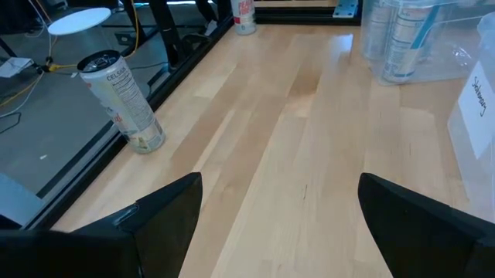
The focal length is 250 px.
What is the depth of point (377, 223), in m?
0.089
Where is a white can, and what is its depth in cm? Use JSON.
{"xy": [244, 26], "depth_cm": 65.6}
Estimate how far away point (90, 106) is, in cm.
213.5
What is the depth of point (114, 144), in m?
0.418
